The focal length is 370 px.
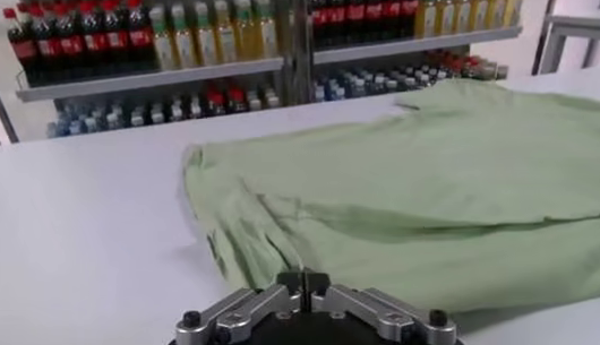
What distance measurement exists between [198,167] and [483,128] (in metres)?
0.351

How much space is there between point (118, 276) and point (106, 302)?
0.083ft

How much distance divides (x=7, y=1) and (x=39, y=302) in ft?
5.416

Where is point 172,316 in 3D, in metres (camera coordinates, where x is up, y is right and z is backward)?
(-0.092, -0.082, -0.230)

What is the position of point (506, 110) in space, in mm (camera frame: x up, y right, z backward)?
(84, 281, -528)

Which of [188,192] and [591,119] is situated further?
[591,119]

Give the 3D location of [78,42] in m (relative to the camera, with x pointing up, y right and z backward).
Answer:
(0.422, -0.719, -1.182)

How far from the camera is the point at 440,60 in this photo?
1664 mm

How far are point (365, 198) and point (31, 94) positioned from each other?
51.12 inches

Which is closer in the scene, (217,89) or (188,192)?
(188,192)

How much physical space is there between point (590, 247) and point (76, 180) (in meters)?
0.468

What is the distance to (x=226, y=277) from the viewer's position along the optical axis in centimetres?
25.7

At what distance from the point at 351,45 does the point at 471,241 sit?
125.1 cm

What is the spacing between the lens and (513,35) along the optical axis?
60.73 inches

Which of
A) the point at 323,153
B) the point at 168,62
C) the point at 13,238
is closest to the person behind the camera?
the point at 13,238

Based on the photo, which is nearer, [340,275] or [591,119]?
[340,275]

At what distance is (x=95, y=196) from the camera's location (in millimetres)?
370

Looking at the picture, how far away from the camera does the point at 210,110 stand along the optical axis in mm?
1401

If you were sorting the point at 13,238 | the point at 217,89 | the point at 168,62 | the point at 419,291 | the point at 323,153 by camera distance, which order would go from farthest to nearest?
the point at 217,89, the point at 168,62, the point at 323,153, the point at 13,238, the point at 419,291

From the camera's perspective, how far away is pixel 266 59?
1.344m

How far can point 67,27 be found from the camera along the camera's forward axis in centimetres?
116.0

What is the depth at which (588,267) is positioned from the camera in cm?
23.9

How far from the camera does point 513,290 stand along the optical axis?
0.230m
